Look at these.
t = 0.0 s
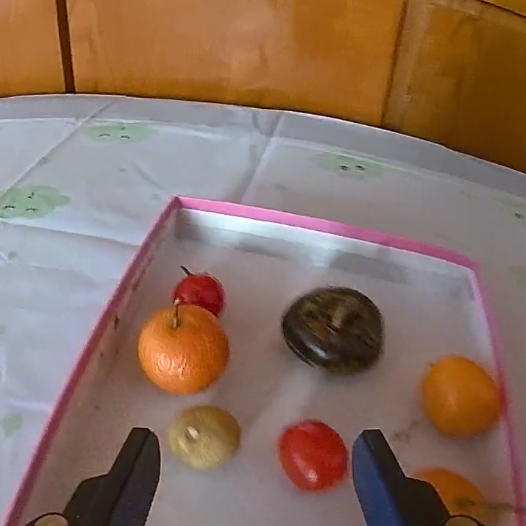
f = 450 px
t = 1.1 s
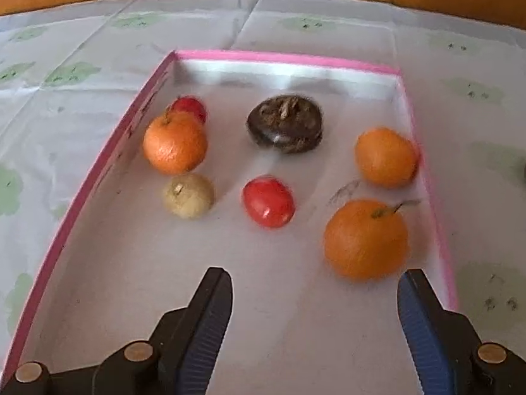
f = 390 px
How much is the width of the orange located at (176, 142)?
0.039 meters
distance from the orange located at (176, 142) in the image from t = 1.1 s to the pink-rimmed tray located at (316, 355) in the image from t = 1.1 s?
0.137 meters
